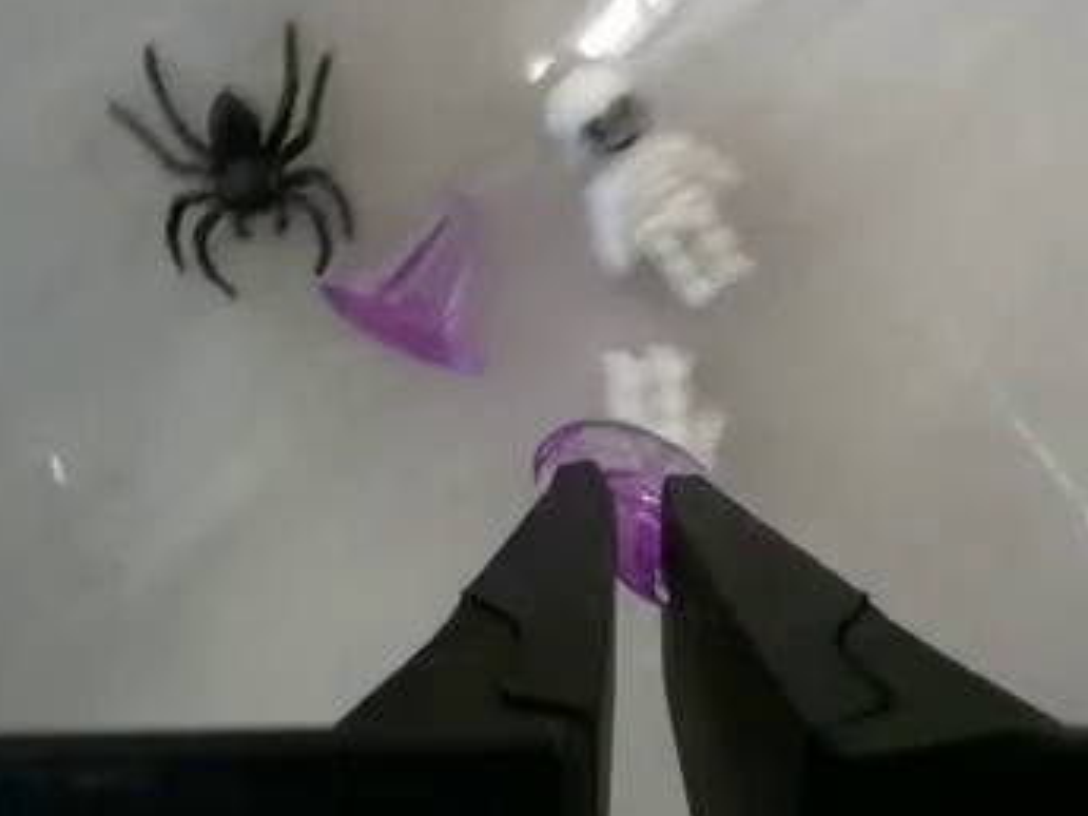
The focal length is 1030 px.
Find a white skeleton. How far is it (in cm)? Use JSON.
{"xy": [656, 185], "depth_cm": 13.4}
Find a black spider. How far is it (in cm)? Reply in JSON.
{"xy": [241, 172], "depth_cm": 12.9}
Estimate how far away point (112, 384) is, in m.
0.138
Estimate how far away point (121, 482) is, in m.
0.142
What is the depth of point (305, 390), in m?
0.142
